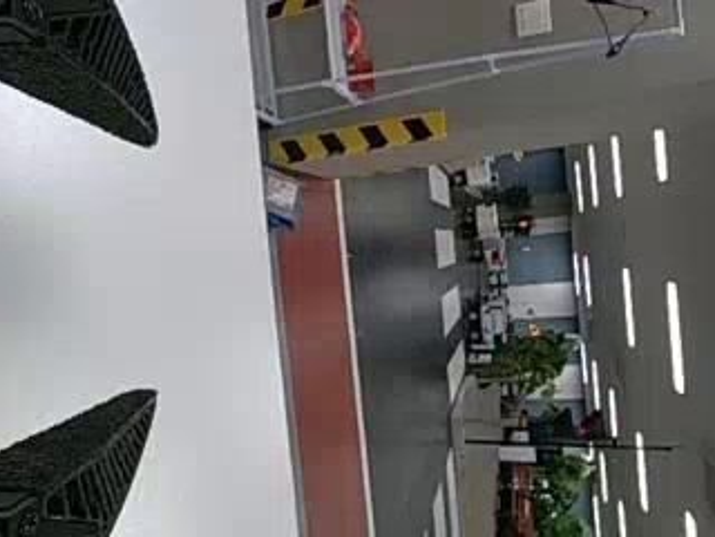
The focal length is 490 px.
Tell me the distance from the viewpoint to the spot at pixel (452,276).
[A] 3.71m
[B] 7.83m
B
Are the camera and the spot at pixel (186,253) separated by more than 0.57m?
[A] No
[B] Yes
A
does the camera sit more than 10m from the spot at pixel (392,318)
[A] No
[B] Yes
A
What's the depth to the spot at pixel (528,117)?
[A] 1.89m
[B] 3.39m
A
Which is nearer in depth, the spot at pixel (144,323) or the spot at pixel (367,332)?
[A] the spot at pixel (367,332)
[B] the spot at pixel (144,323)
B
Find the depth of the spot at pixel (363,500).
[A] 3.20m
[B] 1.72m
A
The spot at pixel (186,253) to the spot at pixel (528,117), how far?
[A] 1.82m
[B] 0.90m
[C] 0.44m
A
